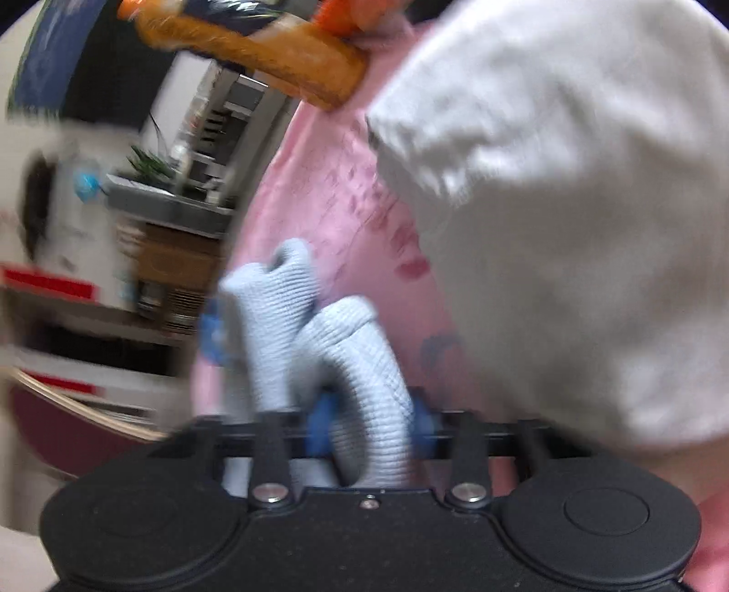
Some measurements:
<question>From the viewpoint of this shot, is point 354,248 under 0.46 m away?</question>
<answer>Yes.</answer>
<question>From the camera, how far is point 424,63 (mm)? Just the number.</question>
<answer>149</answer>
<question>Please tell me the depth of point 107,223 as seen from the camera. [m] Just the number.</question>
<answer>1.843</answer>
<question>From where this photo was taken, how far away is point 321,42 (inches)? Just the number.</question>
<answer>10.7</answer>
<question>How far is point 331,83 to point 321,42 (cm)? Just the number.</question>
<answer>5.1</answer>
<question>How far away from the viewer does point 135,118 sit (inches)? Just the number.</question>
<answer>59.2</answer>
